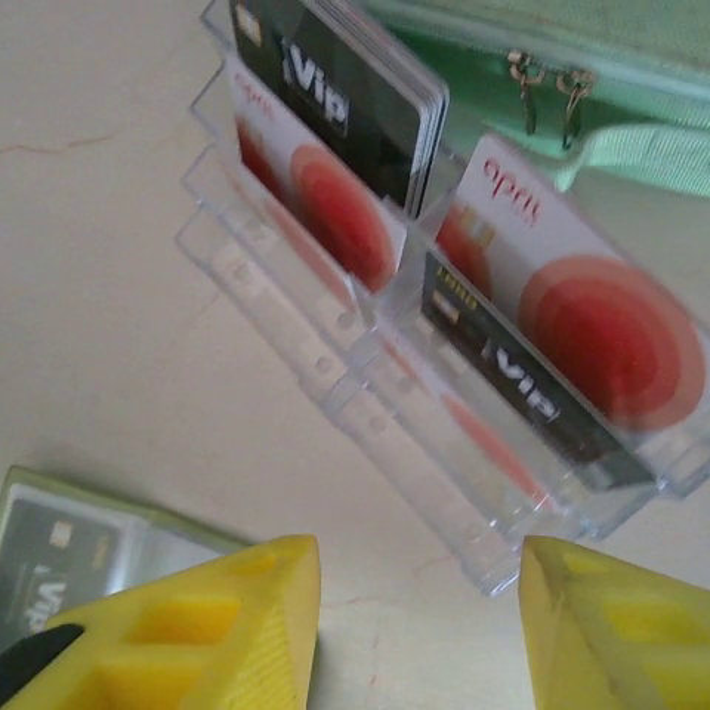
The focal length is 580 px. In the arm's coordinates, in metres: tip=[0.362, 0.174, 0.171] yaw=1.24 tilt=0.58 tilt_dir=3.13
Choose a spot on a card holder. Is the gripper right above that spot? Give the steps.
Card holder: at (478, 472)
Where the gripper would land: (491, 466)
Error right in the picture ≈ -0.005 m
Error up in the picture ≈ -0.003 m
Picture right, in the arm's axes = (cos(yaw), sin(yaw)) = (cos(1.24), sin(1.24)) = (0.325, 0.946)
Picture up, in the arm's axes = (-sin(yaw), cos(yaw)) = (-0.946, 0.325)
Move = error right × picture right + error up × picture up = -0.005 × (0.325, 0.946) + (-0.003) × (-0.946, 0.325) = (0.001, -0.006) m
Goal = tip + move = (0.362, 0.174) + (0.001, -0.006) = (0.363, 0.168) m
Length of the move = √(0.001² + (-0.006)²) = 0.006 m
Lined up (within 0.02 m)? 0.006 < 0.02, so yes
